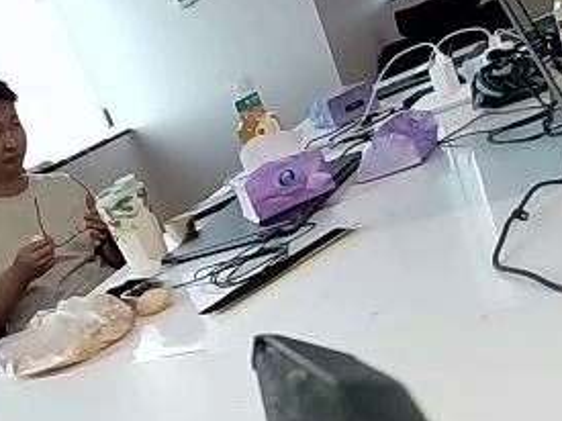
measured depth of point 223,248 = 910 mm.
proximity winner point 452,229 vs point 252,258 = Point 452,229.
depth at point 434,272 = 581 mm.
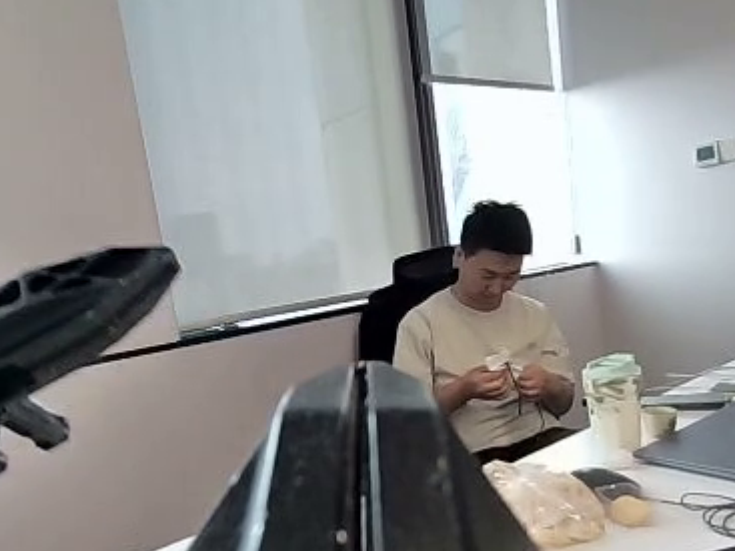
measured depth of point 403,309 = 1726 mm.
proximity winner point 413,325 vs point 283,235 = Point 413,325.
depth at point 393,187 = 2106 mm.
